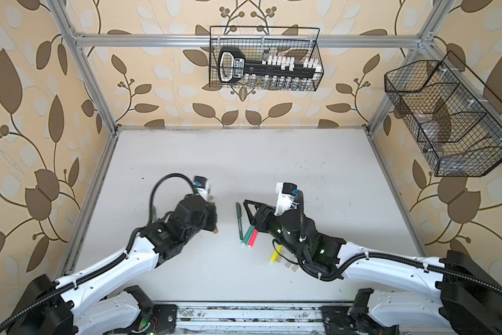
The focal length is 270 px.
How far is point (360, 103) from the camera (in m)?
1.16
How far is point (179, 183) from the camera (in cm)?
73.2
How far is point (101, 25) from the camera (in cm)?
91.5
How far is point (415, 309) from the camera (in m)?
0.53
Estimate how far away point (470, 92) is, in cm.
72.7
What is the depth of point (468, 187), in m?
0.77
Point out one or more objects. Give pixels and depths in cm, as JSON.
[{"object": "black socket rail tool", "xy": [274, 72], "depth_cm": 84.4}]
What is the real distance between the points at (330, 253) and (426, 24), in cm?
82.4
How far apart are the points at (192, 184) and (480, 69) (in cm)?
83.1
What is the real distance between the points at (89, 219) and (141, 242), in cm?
52.2
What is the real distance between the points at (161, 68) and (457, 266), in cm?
99.6
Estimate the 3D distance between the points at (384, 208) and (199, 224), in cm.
71.6
